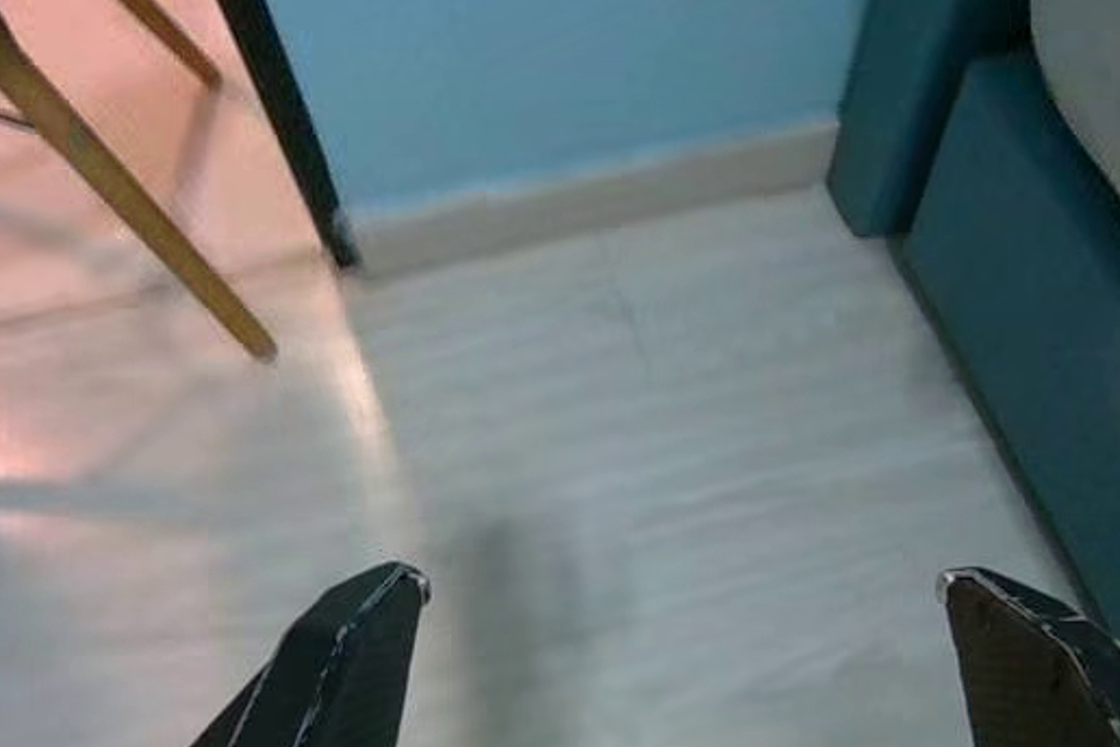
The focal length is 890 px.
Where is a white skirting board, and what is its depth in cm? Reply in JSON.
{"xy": [487, 222], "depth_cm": 76.1}
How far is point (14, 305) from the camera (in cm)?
77.7
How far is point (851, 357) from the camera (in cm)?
75.7
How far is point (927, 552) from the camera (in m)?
0.663
